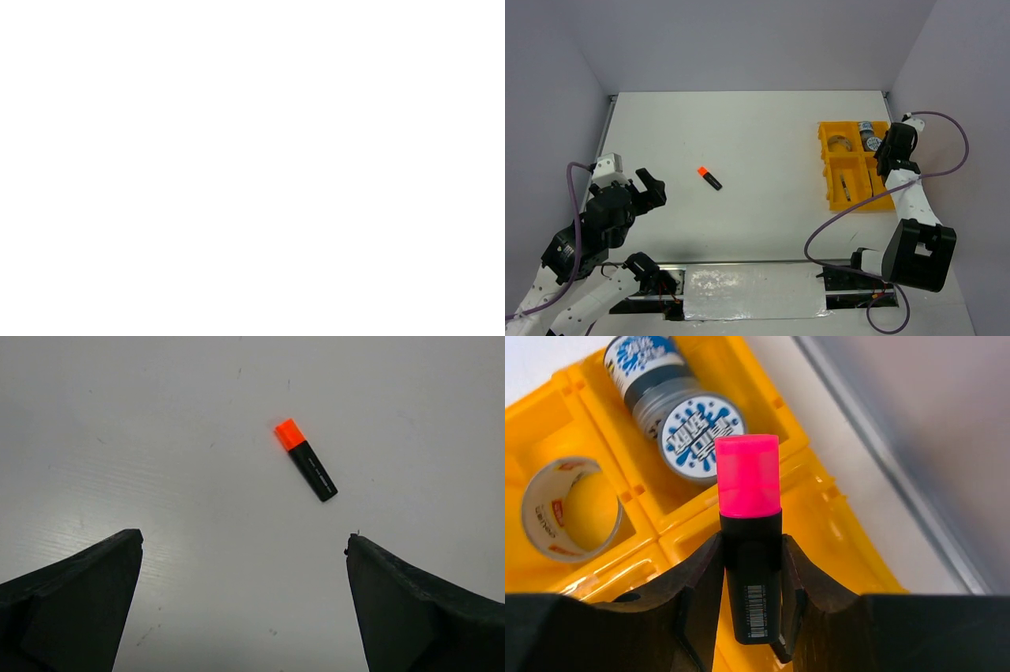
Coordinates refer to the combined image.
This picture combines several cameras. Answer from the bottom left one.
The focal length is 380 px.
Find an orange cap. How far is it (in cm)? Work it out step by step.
Location: (290, 435)
Edges: (281, 422), (296, 445)
Size in pixels = sqrt((296 - 281)^2 + (445 - 422)^2) = 27 px
Physical size: about 3.1 cm
Depth = focal length * physical size / size in pixels = 380 * 3.1 / 27 = 43.6 cm
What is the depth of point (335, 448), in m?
0.469
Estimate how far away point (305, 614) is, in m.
0.405
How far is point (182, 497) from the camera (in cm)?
39.8
